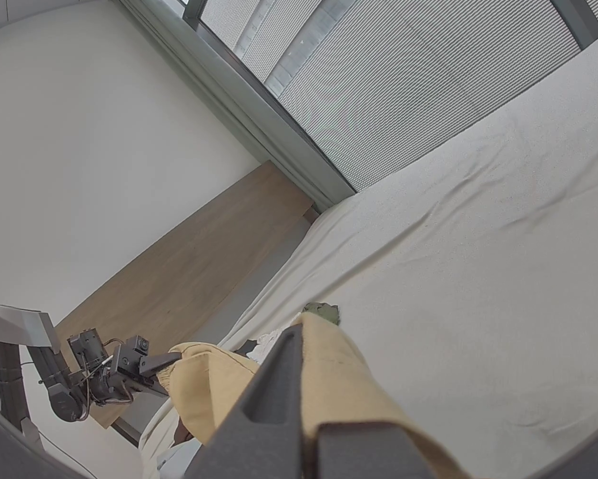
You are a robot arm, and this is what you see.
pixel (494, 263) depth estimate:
313 millimetres
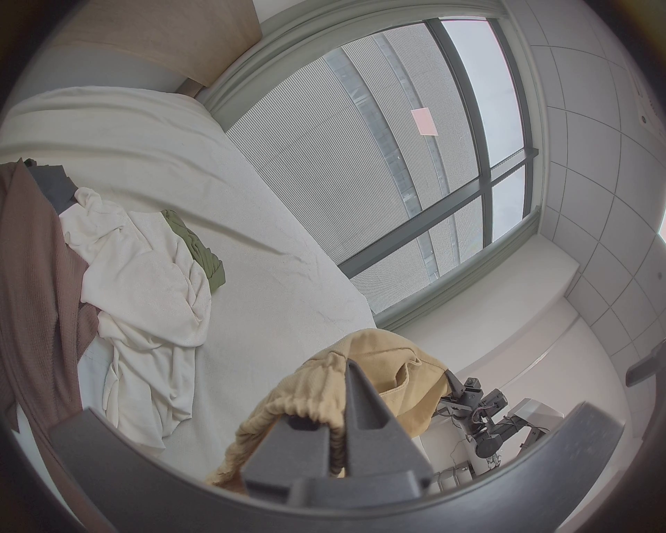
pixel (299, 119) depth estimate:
874 millimetres
